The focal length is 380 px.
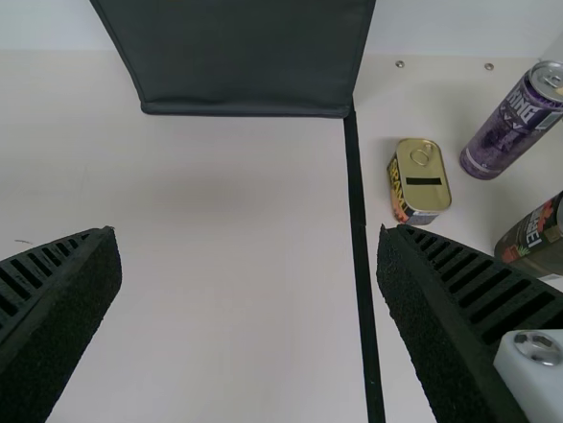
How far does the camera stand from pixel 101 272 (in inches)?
3.95

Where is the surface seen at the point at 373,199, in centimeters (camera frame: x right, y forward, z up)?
(11.9, 49.0, 1.6)

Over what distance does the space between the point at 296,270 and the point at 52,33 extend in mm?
506

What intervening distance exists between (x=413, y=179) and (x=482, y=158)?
0.341ft

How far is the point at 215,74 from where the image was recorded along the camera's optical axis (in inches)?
18.61

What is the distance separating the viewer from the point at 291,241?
46.1cm

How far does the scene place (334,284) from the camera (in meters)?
0.441

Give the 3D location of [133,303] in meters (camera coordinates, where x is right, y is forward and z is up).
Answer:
(-0.168, 0.423, -0.104)

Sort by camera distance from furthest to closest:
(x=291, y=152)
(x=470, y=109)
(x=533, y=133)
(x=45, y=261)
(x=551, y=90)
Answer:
(x=470, y=109) → (x=291, y=152) → (x=533, y=133) → (x=551, y=90) → (x=45, y=261)

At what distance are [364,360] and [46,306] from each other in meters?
0.384

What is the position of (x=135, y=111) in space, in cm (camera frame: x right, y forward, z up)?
(-20.9, 53.6, 14.3)

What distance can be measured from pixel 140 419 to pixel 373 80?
0.538 meters

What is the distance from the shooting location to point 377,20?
546 millimetres

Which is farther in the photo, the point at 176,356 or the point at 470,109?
the point at 470,109

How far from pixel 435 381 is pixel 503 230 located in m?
0.472

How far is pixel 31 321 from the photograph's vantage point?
7.3 centimetres

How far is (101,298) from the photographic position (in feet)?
0.329

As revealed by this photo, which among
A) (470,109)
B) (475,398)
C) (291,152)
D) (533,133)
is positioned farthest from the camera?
(470,109)

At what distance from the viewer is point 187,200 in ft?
1.573

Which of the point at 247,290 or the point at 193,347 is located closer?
the point at 193,347

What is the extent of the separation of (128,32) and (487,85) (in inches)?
20.31

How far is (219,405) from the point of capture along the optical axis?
38.3 cm
